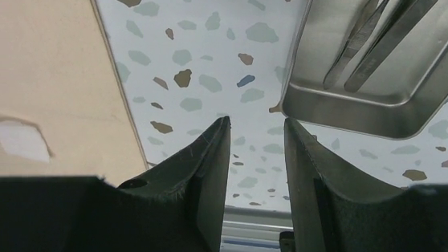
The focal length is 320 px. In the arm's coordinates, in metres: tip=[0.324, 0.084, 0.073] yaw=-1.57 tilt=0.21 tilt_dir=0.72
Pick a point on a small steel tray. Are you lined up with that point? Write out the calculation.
Small steel tray: pixel (400, 98)
Where the gripper would land: (271, 46)
Error right in the picture: about 0.088 m
Error up in the picture: about -0.033 m
Picture right, in the arm's axes = (cos(yaw), sin(yaw)) = (cos(-1.57), sin(-1.57)) = (0.001, -1.000)
Picture up, in the arm's axes = (-sin(yaw), cos(yaw)) = (1.000, 0.001)
Move = error right * picture right + error up * picture up = 0.088 * (0.001, -1.000) + (-0.033) * (1.000, 0.001) = (-0.033, -0.088) m
New position = tip + move = (0.324, 0.084) + (-0.033, -0.088) = (0.291, -0.004) m
Length of the move = sqrt((-0.033)^2 + (-0.088)^2) = 0.094 m
Lined up (within 0.02 m)? 0.094 >= 0.02, so no
